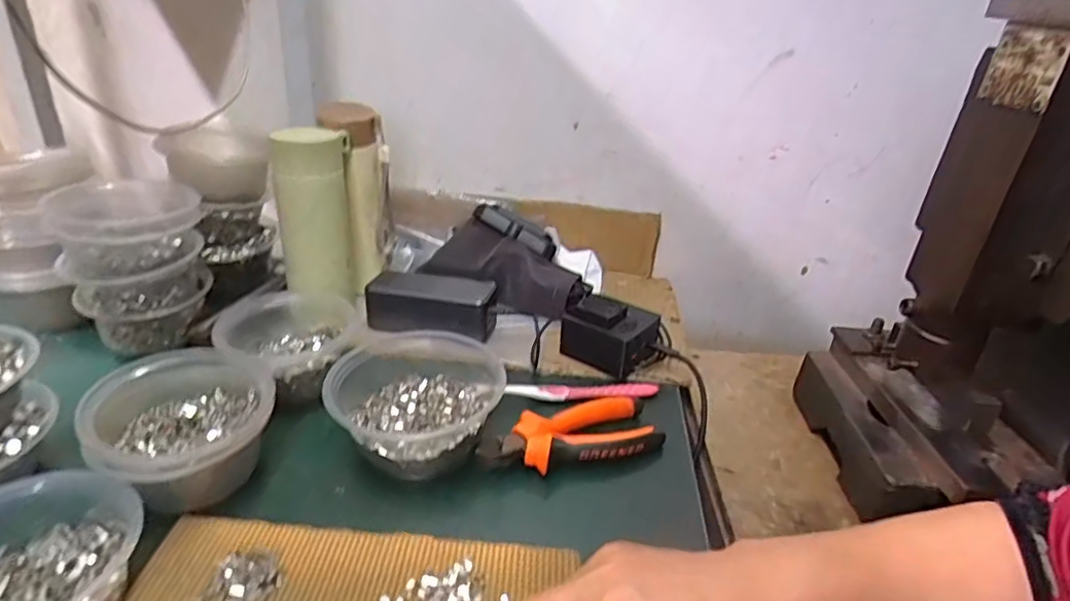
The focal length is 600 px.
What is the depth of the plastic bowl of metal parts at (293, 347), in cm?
53.5
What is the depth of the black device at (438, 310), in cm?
63.5
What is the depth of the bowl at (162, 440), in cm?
42.8
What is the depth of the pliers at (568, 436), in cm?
49.0
